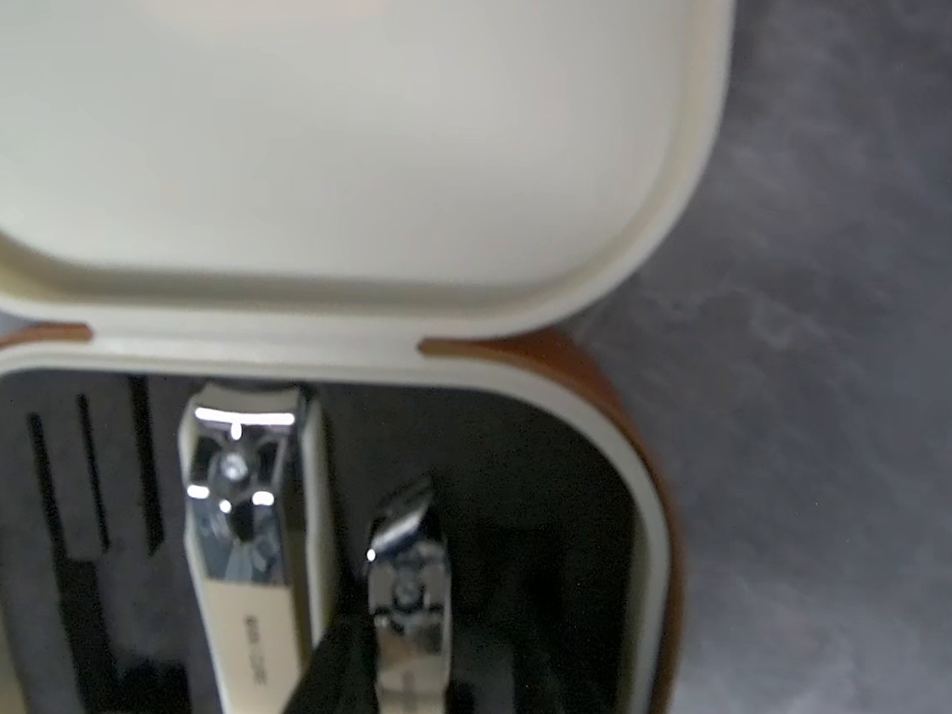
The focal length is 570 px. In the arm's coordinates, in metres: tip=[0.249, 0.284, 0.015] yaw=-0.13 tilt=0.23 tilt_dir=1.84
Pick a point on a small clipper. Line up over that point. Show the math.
Small clipper: at (410, 619)
Spot straight below the gripper: (420, 626)
Offset right in the image: about 0.000 m
Offset up in the image: about 0.009 m
Image right, in the arm's axes = (cos(yaw), sin(yaw)) = (cos(-0.13), sin(-0.13)) = (0.992, -0.130)
Image up, in the arm's axes = (-sin(yaw), cos(yaw)) = (0.130, 0.992)
Move = offset right * image right + offset up * image up = 0.000 * (0.992, -0.130) + 0.009 * (0.130, 0.992) = (0.001, 0.009) m
Goal = tip + move = (0.249, 0.284) + (0.001, 0.009) = (0.250, 0.293) m
Distance to move = sqrt(0.001^2 + 0.009^2) = 0.009 m
Lined up to begin with (within 0.02 m)? 0.009 < 0.02, so yes
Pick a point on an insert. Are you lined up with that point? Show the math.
Insert: at (83, 504)
Spot straight below the gripper: (420, 626)
Offset right in the image: about -0.050 m
Offset up in the image: about 0.024 m
Image right, in the arm's axes = (cos(yaw), sin(yaw)) = (cos(-0.13), sin(-0.13)) = (0.992, -0.130)
Image up, in the arm's axes = (-sin(yaw), cos(yaw)) = (0.130, 0.992)
Move = offset right * image right + offset up * image up = -0.050 * (0.992, -0.130) + 0.024 * (0.130, 0.992) = (-0.046, 0.030) m
Goal = tip + move = (0.249, 0.284) + (-0.046, 0.030) = (0.203, 0.314) m
Distance to move = sqrt((-0.046)^2 + 0.030^2) = 0.055 m
Lined up (within 0.02 m)? 0.055 >= 0.02, so no
